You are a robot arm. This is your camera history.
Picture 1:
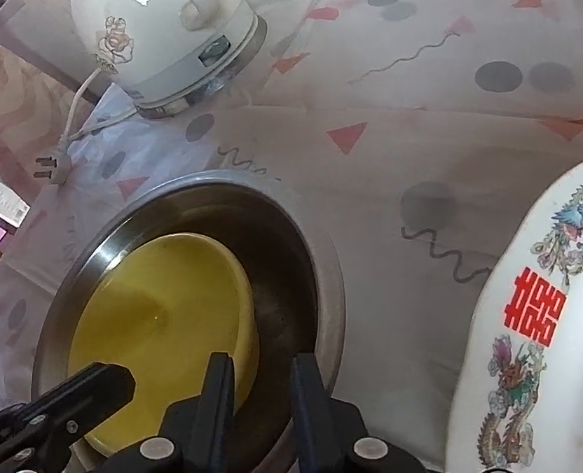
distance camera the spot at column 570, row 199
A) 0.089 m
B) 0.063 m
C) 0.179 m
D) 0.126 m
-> D
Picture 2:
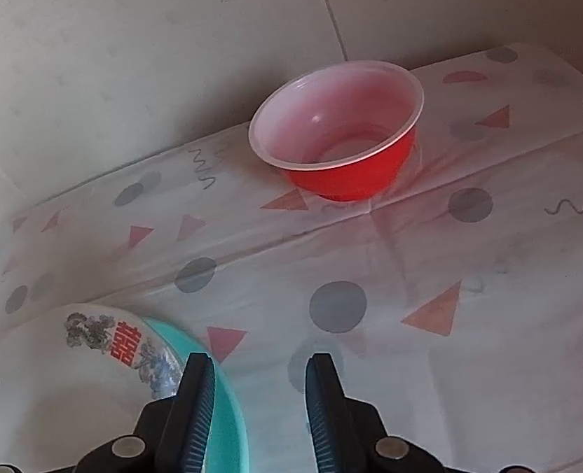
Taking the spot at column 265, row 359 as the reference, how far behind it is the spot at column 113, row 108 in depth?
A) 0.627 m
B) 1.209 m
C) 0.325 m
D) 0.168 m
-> D
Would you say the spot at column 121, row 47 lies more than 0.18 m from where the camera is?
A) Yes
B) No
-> A
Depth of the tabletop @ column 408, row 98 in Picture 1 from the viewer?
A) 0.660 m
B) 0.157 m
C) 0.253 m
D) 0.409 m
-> C
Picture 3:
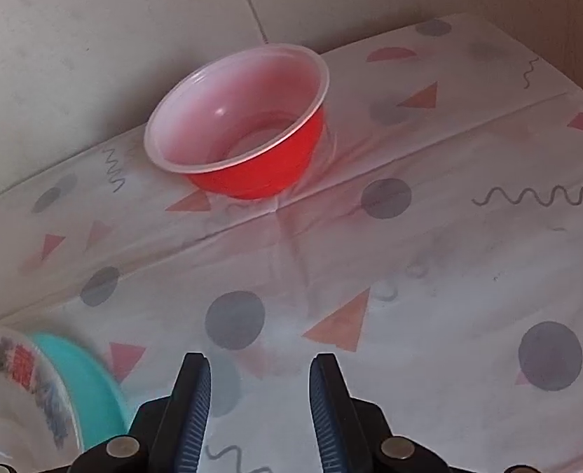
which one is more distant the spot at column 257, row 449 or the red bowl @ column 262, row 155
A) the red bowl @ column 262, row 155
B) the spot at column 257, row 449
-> A
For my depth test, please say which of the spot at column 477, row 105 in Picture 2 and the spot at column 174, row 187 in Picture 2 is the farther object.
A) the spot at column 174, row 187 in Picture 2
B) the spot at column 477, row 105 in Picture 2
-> A
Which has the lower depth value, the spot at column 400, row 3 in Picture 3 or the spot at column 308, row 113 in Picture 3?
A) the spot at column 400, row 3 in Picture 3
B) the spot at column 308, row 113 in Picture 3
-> B
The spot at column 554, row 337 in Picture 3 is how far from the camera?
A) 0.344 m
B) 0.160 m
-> B
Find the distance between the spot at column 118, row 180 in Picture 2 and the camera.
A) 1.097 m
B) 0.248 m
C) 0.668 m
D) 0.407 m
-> D
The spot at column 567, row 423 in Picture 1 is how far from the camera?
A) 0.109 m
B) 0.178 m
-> A
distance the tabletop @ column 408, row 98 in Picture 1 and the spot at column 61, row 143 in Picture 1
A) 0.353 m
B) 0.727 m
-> A
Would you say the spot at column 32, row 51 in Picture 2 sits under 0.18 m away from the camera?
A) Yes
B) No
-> B
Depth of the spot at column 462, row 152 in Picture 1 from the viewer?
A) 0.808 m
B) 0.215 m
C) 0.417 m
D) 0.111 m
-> B
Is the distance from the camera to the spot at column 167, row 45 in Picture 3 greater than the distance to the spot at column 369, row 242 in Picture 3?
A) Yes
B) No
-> A
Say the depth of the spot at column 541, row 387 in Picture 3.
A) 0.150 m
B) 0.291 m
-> A
